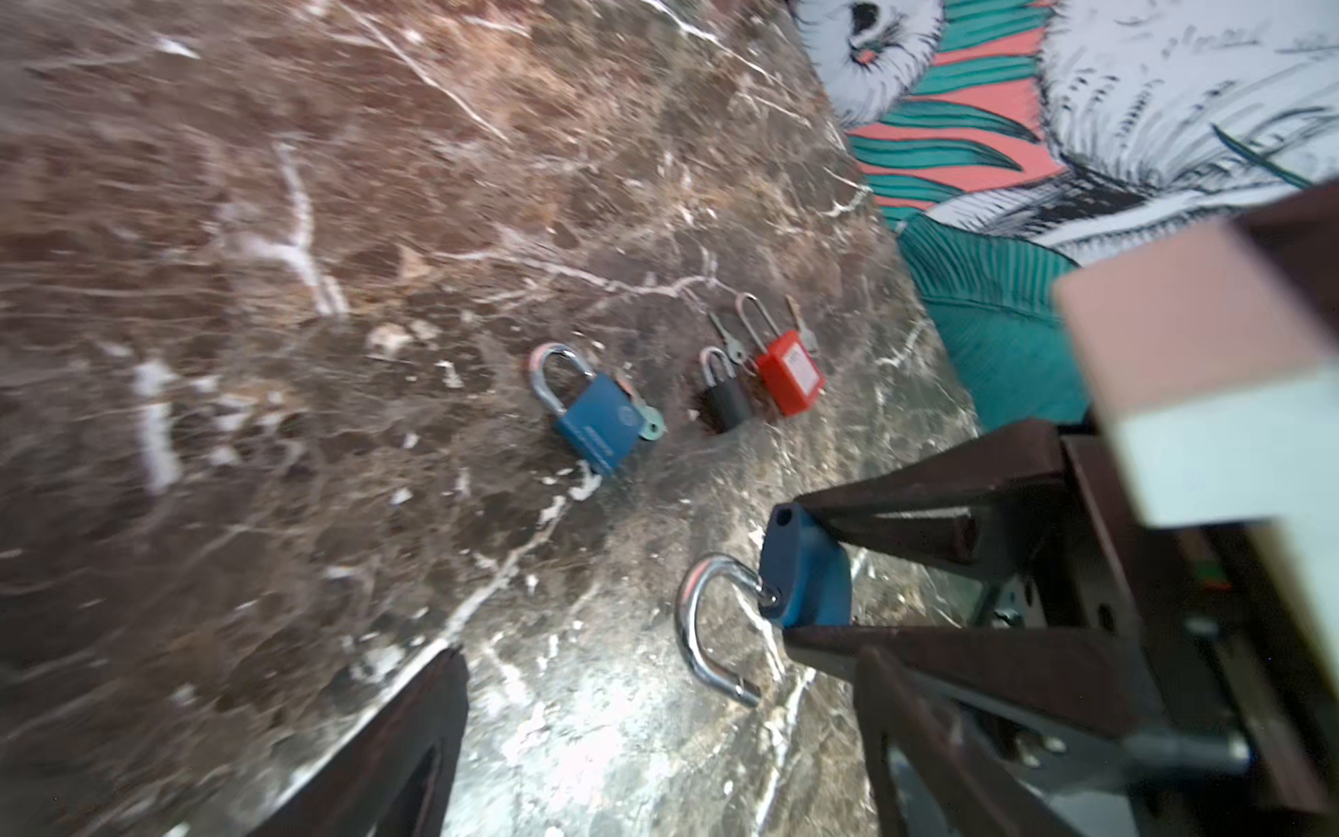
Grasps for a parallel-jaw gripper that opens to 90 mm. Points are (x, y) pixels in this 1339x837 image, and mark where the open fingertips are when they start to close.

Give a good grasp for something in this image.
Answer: [[683, 407], [750, 379]]

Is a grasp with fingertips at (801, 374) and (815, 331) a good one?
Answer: No

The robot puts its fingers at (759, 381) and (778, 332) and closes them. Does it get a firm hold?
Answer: Yes

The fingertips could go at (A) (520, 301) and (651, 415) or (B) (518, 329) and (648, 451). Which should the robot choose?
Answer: B

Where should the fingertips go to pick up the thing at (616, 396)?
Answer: [[540, 448], [609, 367]]

